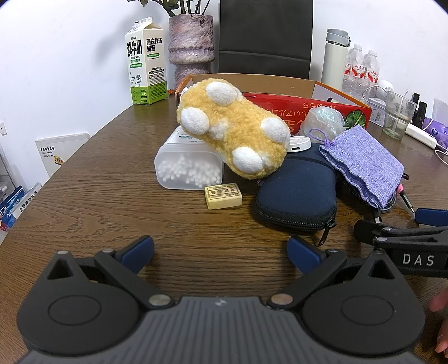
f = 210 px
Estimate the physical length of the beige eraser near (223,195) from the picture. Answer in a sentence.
In the real world, the longest dimension of the beige eraser near (223,195) is about 3.2 cm.

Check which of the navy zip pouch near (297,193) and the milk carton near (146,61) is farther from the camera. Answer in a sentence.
Of the navy zip pouch near (297,193) and the milk carton near (146,61), the one farther from the camera is the milk carton.

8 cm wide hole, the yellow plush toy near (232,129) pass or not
Yep.

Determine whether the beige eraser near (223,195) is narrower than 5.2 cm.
Yep.

